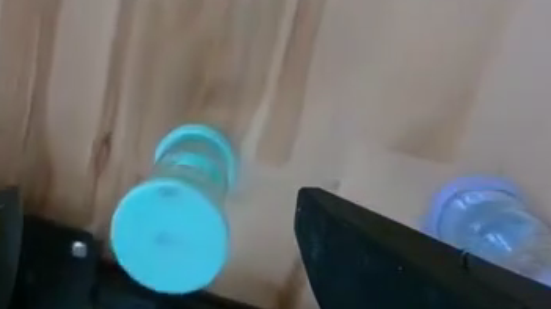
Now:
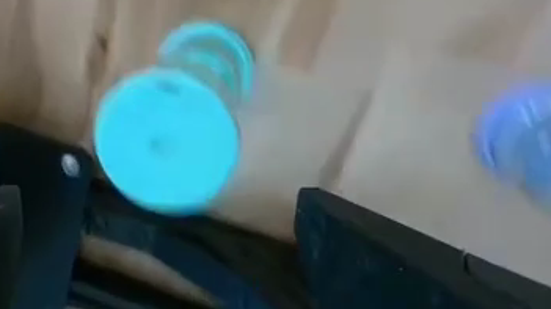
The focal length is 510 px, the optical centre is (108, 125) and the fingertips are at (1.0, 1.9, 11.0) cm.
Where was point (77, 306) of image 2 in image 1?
out of view
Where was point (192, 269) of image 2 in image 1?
out of view
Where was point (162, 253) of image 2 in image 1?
out of view
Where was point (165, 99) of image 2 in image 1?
[166, 202]
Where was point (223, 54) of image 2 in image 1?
[211, 153]
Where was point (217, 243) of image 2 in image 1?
out of view
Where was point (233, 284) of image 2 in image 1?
out of view
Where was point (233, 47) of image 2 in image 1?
[218, 146]
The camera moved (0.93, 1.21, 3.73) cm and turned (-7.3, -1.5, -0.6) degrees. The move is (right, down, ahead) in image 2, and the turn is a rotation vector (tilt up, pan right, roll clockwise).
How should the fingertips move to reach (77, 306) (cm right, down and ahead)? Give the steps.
Same point in image 1: out of view, so can't triangulate
Estimated depth ≈ 28.5 cm
Right of the camera = (x - centre x) · depth / focal length = (77 - 108) · 28.5 / 510 = -1.7 cm
Down from the camera = (y - centre y) · depth / focal length = (306 - 125) · 28.5 / 510 = 10.1 cm
Offset = (right, down, depth) - fingertips = (-1.7, 10.1, 28.5) - (1.0, 1.9, 11.0) = (-2.7, 8.2, 17.5) cm
If I closed now, would that point be between the fingertips? no
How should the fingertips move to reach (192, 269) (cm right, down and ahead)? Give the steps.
Same point in image 1: out of view, so can't triangulate
Estimated depth ≈ 23.2 cm
Right of the camera = (x - centre x) · depth / focal length = (192 - 108) · 23.2 / 510 = 3.8 cm
Down from the camera = (y - centre y) · depth / focal length = (269 - 125) · 23.2 / 510 = 6.6 cm
Offset = (right, down, depth) - fingertips = (3.8, 6.6, 23.2) - (1.0, 1.9, 11.0) = (2.8, 4.7, 12.2) cm
If I closed now, would that point be between the fingertips? no
